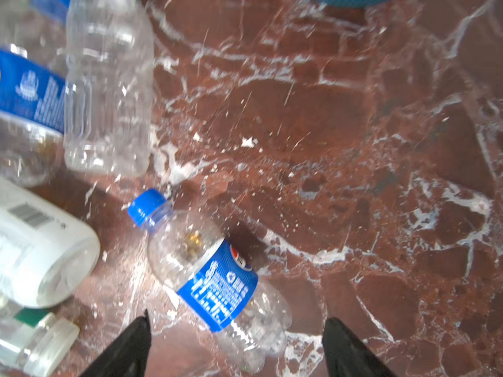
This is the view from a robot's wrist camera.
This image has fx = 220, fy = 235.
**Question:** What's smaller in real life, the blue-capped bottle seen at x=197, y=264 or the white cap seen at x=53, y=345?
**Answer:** white cap

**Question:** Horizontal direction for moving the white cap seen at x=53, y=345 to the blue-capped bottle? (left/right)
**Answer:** right

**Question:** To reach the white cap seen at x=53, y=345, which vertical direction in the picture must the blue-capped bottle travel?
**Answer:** down

